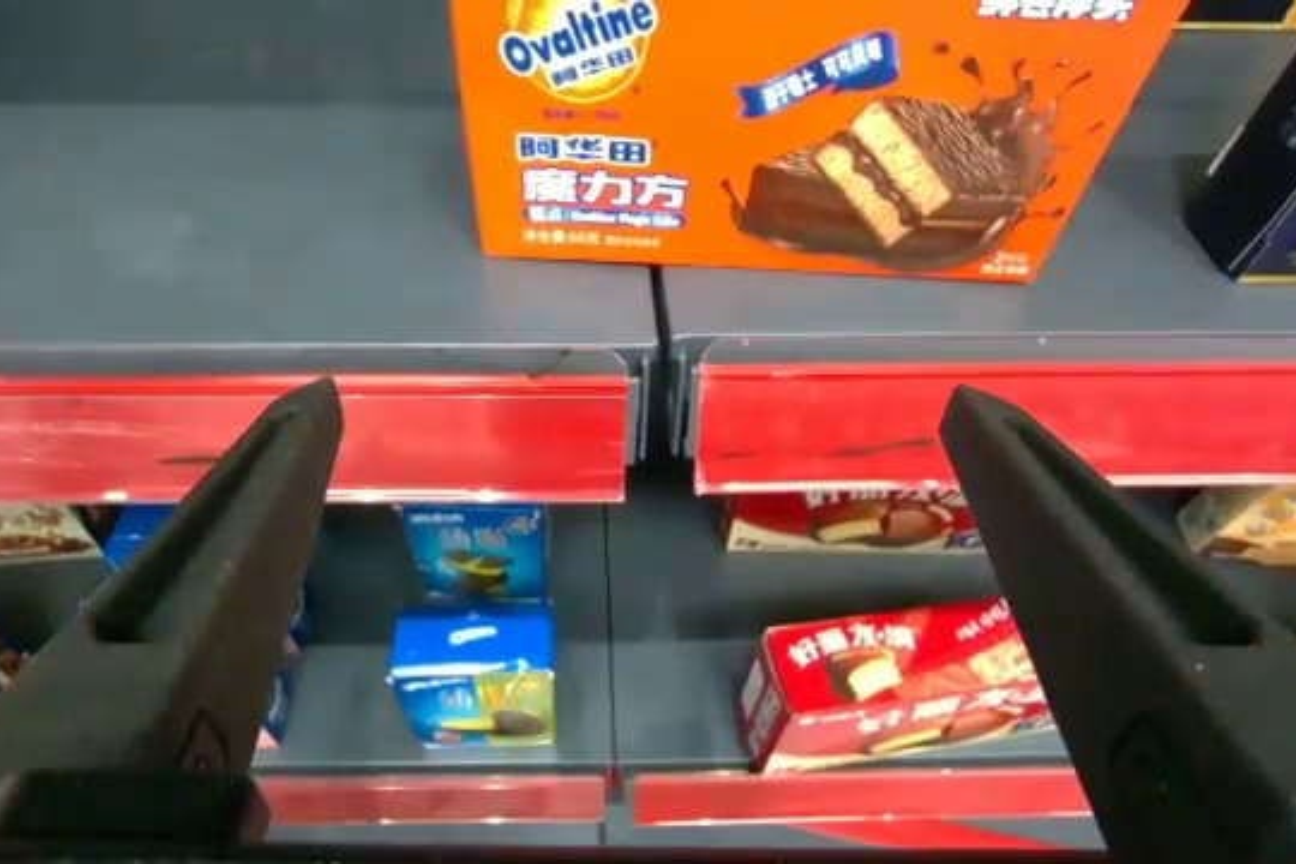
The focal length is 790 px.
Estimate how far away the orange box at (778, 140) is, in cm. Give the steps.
Physical size ≈ 16.8 cm
Edges: (469, 140), (1110, 140)
Apparent size = 1110 - 469 = 641 px
Depth = focal length * physical size / apparent size = 790 * 16.8 / 641 = 20.7 cm
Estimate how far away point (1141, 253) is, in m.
0.24
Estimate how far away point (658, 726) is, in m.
0.54
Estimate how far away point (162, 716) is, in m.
0.07
